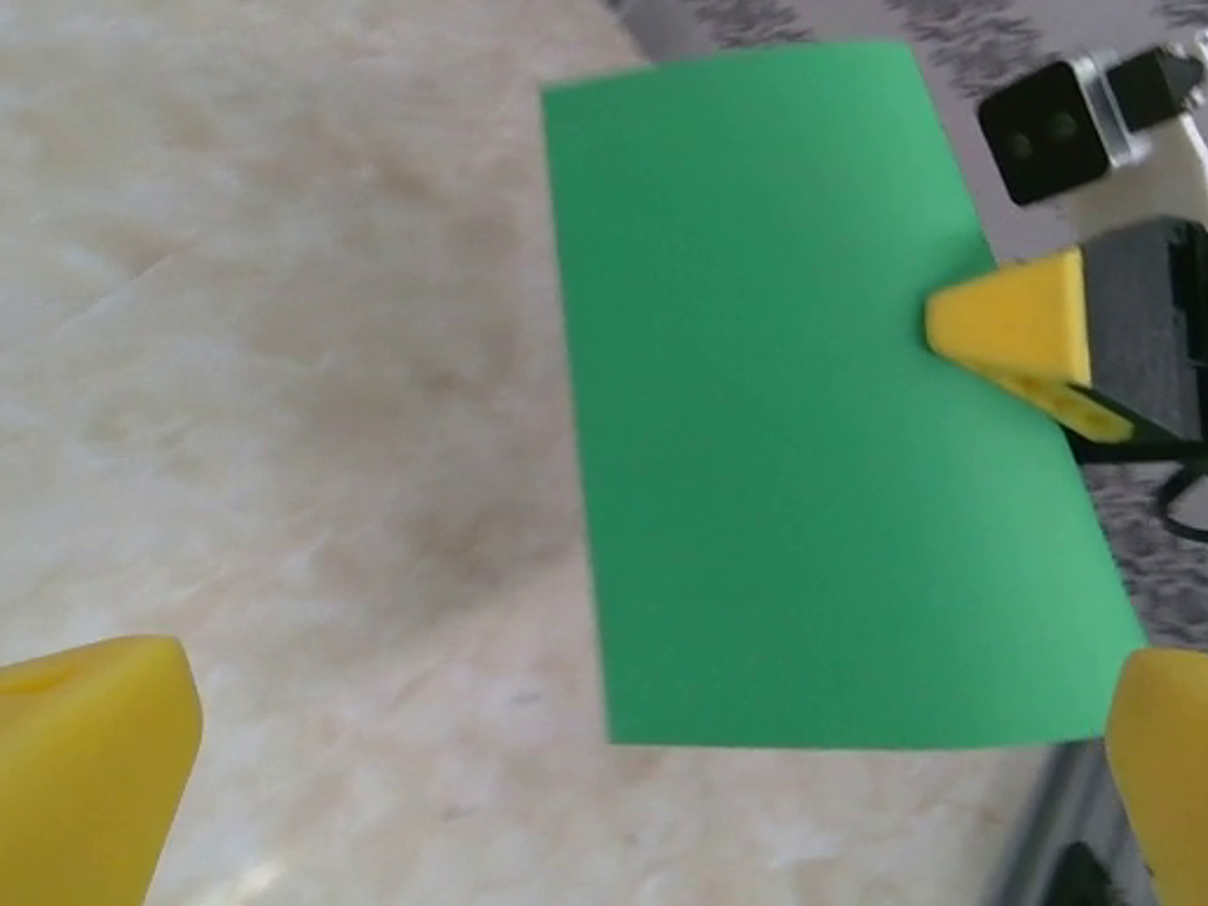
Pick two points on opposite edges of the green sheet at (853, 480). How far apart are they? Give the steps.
Real size ≈ 17.6 cm
Edges: (807, 45), (881, 745)
Size in the image = √((881 - 807)² + (745 - 45)²) = 704 px
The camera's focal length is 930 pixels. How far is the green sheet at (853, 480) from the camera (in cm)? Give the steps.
Distance from the camera = focal length · real size / size in the image = 930 · 17.6 / 704 = 23.3 cm
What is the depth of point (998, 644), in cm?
21.2
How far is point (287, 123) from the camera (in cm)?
47.3
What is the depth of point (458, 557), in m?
0.392
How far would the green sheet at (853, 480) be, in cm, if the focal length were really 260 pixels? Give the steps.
Distance from the camera = focal length · real size / size in the image = 260 · 17.6 / 704 = 6.5 cm
